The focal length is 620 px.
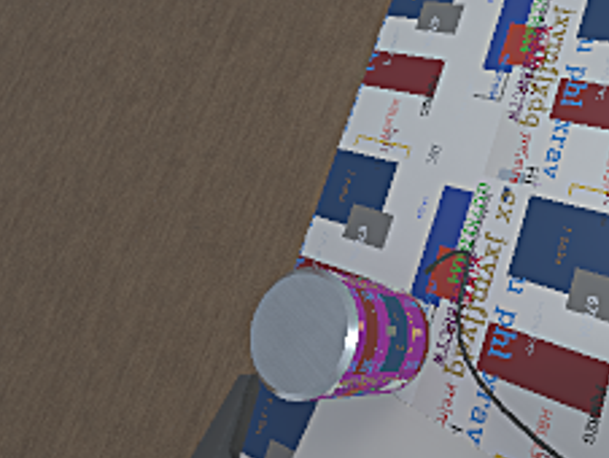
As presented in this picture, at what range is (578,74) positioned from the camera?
415 millimetres

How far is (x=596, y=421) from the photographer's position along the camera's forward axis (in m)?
0.372

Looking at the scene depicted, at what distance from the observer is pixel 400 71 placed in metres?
0.504

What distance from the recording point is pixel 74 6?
215.9 cm

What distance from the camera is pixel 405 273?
0.466m

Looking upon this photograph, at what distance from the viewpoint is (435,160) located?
469 millimetres

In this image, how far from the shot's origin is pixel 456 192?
1.490 feet

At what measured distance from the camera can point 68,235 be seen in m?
1.902
